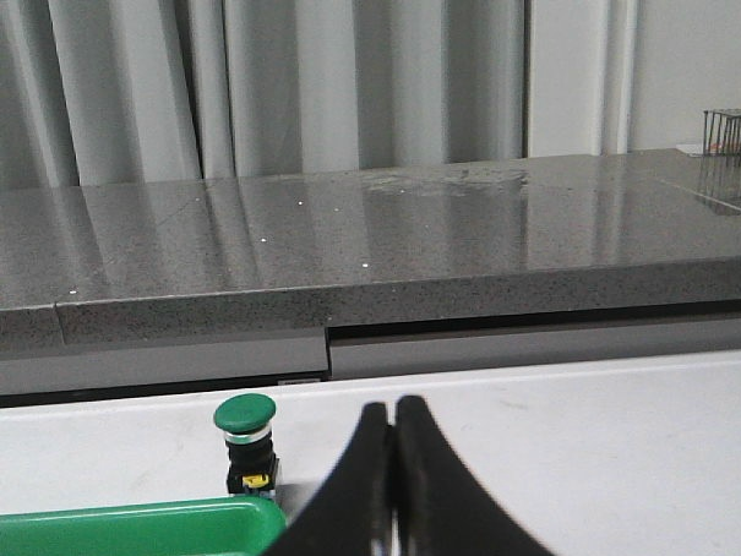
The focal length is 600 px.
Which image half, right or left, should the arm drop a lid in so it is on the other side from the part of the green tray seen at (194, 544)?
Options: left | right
right
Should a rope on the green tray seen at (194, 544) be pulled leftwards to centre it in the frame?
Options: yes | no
no
